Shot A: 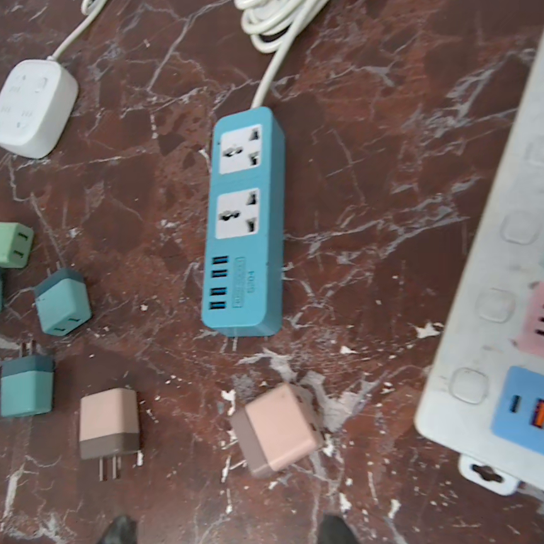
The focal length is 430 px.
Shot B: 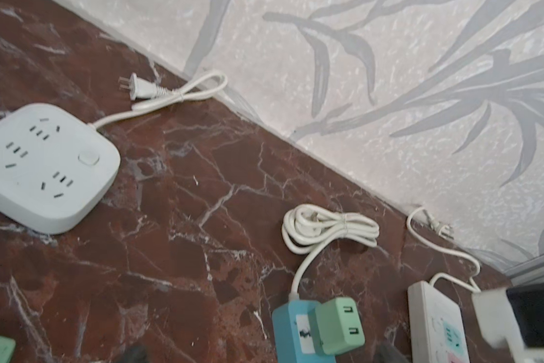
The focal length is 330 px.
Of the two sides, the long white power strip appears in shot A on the right.
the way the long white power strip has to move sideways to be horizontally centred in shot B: left.
